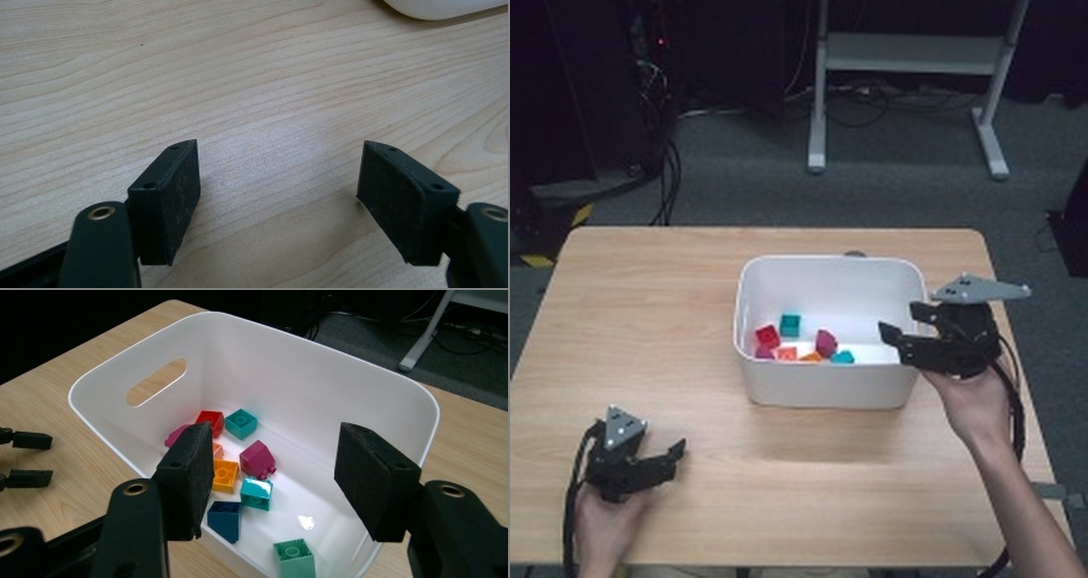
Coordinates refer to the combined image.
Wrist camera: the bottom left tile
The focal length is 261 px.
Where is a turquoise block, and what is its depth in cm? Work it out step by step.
Location: (256, 492)
Opposite edges: (241, 490), (270, 496)
Span in pixels = √((270 - 241)² + (496 - 490)²) = 30 px
Physical span ≈ 3.0 cm
Depth = focal length × physical span / span in pixels = 261 × 3.0 / 30 = 26.1 cm
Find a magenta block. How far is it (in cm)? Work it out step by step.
Location: (258, 458)
Opposite edges: (246, 448), (267, 476)
Span in pixels = √((267 - 246)² + (476 - 448)²) = 35 px
Physical span ≈ 4.2 cm
Depth = focal length × physical span / span in pixels = 261 × 4.2 / 35 = 31.3 cm
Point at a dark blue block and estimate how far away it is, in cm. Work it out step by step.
Location: (225, 519)
Opposite edges: (208, 521), (239, 523)
Span in pixels = √((239 - 208)² + (523 - 521)²) = 31 px
Physical span ≈ 3.1 cm
Depth = focal length × physical span / span in pixels = 261 × 3.1 / 31 = 26.1 cm
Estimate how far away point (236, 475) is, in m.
0.301
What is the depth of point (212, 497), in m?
0.303
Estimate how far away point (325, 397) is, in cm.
26.8
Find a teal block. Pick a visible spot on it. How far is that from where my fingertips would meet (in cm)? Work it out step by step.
Where the fingertips would meet: at (274, 449), depth ≈ 11.2 cm
Teal block: at (241, 422), depth ≈ 34.9 cm
Forward = object depth - fingertip depth = 34.9 - 11.2 = 23.7 cm
Right of the fingertips ≈ -2.5 cm
Down from the fingertips ≈ -2.1 cm
Distance = √(forward² + right² + down²) = √(23.7² + (-2.5)² + (-2.1)²) = 23.9 cm
